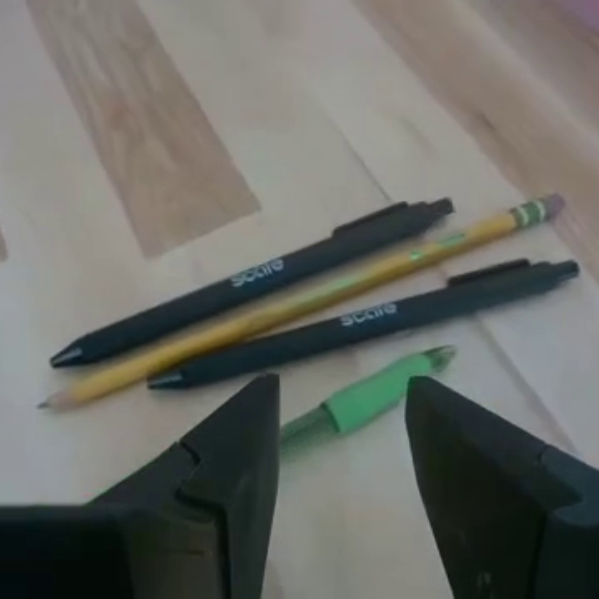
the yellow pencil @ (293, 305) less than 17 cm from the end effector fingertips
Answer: yes
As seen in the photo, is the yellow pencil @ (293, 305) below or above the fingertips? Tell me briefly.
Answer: In the photo, the yellow pencil @ (293, 305) is above the fingertips.
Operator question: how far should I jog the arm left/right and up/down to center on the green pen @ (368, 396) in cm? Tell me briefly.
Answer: Go 1.2 cm right and 2.8 cm down.
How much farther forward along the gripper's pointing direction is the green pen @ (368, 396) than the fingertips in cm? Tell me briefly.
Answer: 4.7 cm more.
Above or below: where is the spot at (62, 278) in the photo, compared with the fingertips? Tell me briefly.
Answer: The spot at (62, 278) appears above the fingertips in the photo.
